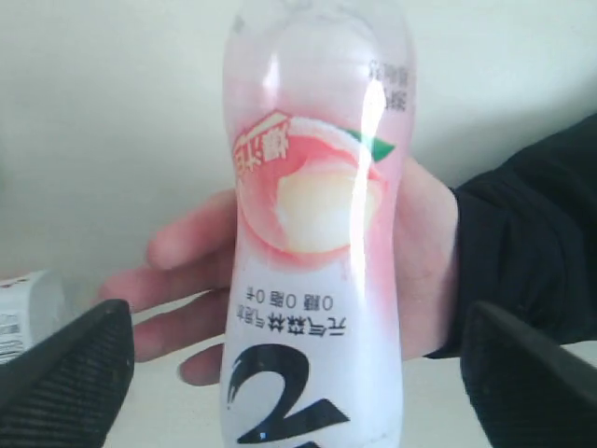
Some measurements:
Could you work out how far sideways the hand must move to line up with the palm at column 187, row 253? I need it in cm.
left 4.0 centimeters
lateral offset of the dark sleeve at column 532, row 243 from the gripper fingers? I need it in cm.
right 9.6 centimeters
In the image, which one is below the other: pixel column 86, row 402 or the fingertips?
pixel column 86, row 402
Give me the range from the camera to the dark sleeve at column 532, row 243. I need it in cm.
19.1 centimeters
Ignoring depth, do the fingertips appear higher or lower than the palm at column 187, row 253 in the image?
lower
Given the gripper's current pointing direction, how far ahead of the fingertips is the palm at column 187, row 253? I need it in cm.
4.7 centimeters
